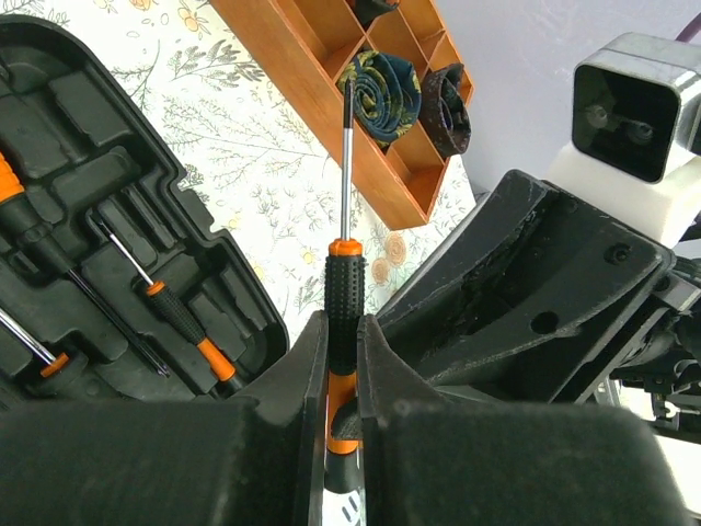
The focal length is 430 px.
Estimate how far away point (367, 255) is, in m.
0.44
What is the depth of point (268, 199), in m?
0.35
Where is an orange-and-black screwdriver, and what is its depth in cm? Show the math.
Pixel: (344, 285)
Edges: (324, 286), (364, 286)
Apparent size = 364 - 324 = 40 px
Physical size ≈ 1.3 cm
Distance from the camera = focal length × physical size / apparent size = 430 × 1.3 / 40 = 14.0 cm
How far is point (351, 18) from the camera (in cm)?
38.3
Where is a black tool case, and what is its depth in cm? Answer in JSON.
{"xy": [89, 159], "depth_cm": 23.5}
